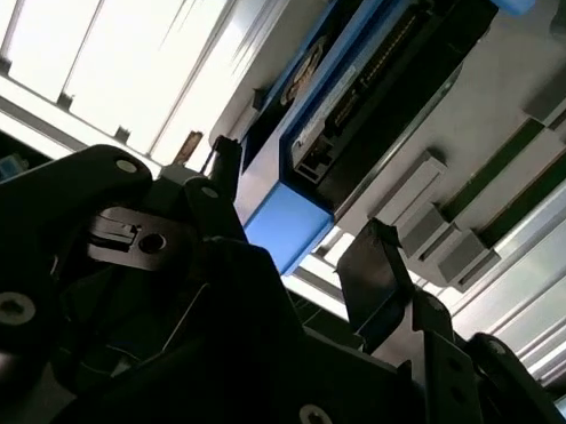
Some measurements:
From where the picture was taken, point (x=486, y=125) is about twenty-eight centimetres away.
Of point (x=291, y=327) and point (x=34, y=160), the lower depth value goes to point (x=291, y=327).
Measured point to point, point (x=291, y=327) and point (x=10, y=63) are twenty-seven centimetres apart.
